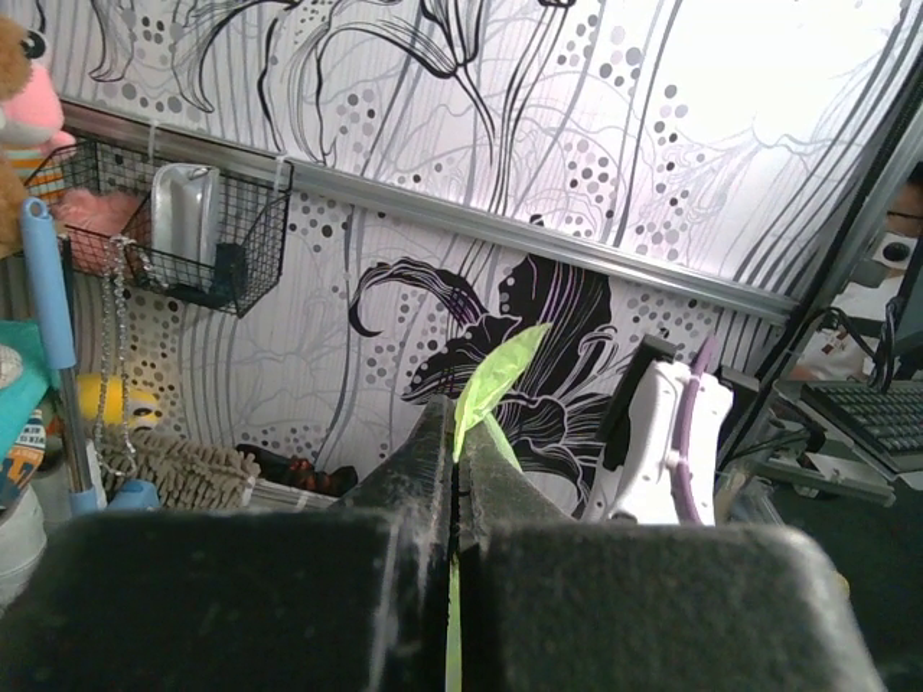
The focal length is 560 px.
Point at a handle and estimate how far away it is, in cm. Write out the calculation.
Position in the image: (39, 238)
Opposite edges: (33, 197), (61, 369)
Apparent size = sqrt((61 - 33)**2 + (369 - 197)**2) = 174 px
Physical size ~ 15.5 cm
Depth = focal length * physical size / apparent size = 560 * 15.5 / 174 = 49.9 cm
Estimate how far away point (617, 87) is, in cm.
63.0
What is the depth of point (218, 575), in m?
0.032
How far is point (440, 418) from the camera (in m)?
0.128
